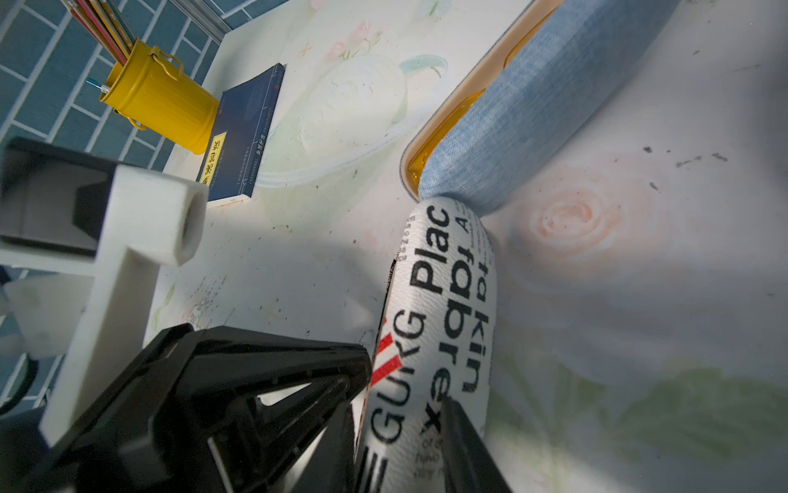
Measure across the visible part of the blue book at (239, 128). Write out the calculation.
Actual span ~ 18.8 cm
Edges: (219, 204), (253, 78)
Span in the image = sqrt((253 - 219)**2 + (204 - 78)**2) = 131 px
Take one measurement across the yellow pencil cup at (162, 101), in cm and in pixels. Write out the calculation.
Actual span ~ 9.3 cm
Edges: (148, 127), (182, 68)
Span in the image = sqrt((182 - 148)**2 + (127 - 68)**2) = 68 px
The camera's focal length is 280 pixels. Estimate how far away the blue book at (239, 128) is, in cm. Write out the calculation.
Distance from the camera = focal length * actual span / span in the image = 280 * 18.8 / 131 = 40.2 cm
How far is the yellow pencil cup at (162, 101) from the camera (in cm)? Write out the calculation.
Distance from the camera = focal length * actual span / span in the image = 280 * 9.3 / 68 = 38.3 cm
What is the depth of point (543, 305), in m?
0.149
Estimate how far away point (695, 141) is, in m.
0.137
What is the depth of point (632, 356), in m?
0.126
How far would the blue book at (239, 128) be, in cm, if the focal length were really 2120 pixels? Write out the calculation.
Distance from the camera = focal length * actual span / span in the image = 2120 * 18.8 / 131 = 304.2 cm
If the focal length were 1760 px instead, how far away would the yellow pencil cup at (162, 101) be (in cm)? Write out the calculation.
Distance from the camera = focal length * actual span / span in the image = 1760 * 9.3 / 68 = 240.7 cm
